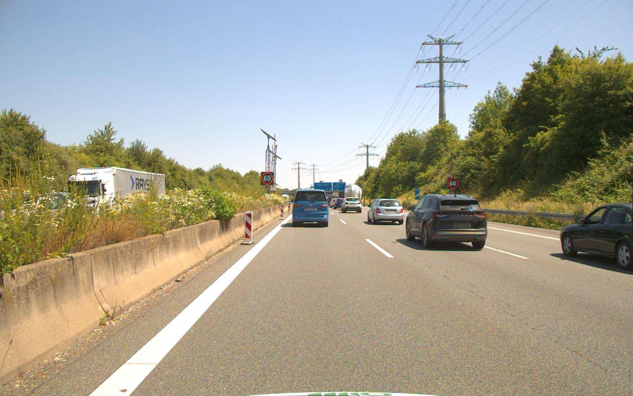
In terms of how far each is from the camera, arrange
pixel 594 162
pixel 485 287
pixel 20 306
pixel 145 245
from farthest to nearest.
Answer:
pixel 594 162, pixel 485 287, pixel 145 245, pixel 20 306

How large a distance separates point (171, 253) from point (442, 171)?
66.1 m

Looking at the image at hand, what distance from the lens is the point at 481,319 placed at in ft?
22.2

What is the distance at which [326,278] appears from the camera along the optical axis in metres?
10.1

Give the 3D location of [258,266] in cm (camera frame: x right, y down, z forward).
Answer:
(-137, 149, 1153)

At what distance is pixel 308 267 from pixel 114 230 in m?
4.72

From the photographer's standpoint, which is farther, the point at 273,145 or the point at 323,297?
the point at 273,145

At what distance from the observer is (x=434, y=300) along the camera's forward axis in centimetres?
791

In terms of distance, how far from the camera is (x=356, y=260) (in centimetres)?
1290

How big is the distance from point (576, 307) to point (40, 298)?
681 centimetres

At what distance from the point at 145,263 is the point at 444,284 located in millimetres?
5108

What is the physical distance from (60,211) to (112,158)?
70.1 m

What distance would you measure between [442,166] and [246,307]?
72797mm

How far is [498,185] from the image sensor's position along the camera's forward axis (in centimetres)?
4967

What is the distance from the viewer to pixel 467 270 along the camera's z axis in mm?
11350

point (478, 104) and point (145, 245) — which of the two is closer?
point (145, 245)

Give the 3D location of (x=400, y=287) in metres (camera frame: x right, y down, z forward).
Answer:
(1.35, 1.52, 9.14)

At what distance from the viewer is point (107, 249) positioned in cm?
694

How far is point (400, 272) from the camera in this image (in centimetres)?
1082

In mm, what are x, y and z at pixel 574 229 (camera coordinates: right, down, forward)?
(6694, 879, 14078)

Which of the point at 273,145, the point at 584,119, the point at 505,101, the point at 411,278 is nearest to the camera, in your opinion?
the point at 411,278

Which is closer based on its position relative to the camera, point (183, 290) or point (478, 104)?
point (183, 290)

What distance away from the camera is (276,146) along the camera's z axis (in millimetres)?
52486
